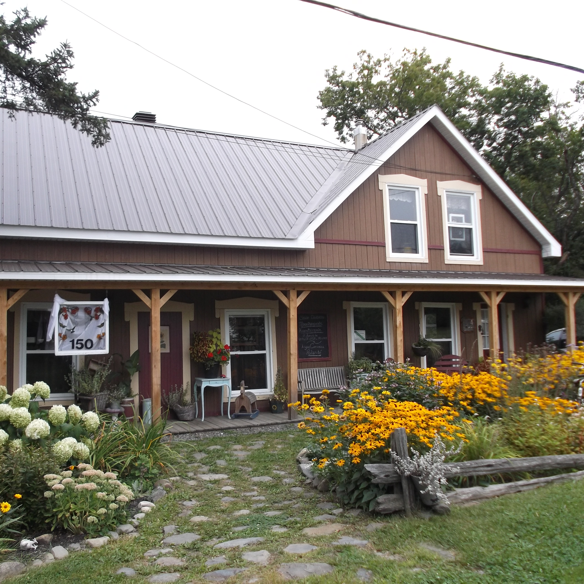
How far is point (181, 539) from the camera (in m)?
5.137
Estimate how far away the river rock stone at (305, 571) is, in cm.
427.0
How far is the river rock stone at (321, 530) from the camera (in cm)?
514.1
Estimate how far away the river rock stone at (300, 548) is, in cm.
471.9
